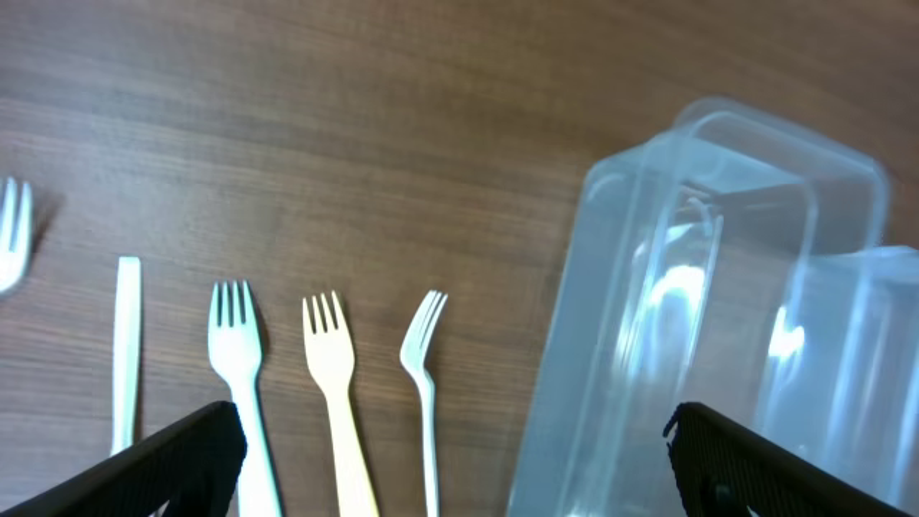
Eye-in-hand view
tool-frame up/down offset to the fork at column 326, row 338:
Down: 3.4 inches
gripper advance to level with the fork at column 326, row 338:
5.9 inches
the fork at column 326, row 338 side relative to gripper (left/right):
Left
